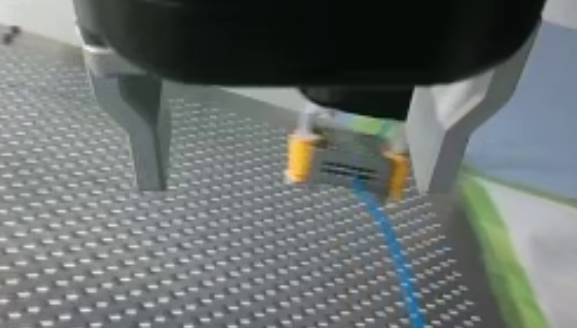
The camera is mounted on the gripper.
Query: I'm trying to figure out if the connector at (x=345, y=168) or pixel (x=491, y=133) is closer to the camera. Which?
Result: The connector at (x=345, y=168) sits closer.
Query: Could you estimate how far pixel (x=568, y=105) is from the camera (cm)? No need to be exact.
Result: I'd say 114 centimeters.
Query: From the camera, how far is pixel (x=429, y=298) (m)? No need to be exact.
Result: Close to 0.62 meters.
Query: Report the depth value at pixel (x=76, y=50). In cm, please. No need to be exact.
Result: That's 82 centimeters.
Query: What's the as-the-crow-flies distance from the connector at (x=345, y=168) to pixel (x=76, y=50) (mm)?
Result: About 525 millimeters apart.
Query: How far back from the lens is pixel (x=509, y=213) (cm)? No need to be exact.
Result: Its depth is about 83 centimeters.
